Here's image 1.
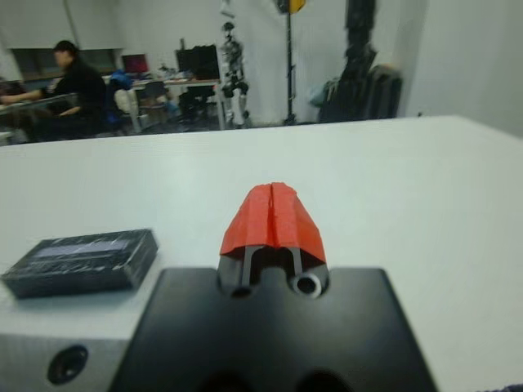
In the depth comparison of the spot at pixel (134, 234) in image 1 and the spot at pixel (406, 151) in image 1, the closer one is the spot at pixel (134, 234) in image 1.
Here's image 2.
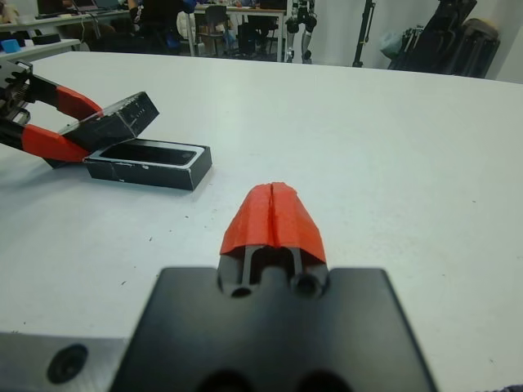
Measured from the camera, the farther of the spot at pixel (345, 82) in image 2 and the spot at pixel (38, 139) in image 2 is the spot at pixel (345, 82) in image 2.
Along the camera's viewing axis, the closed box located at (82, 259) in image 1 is 0.21 m out.
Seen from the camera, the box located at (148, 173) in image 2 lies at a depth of 0.22 m.
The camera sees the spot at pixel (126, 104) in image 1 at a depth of 2.93 m.
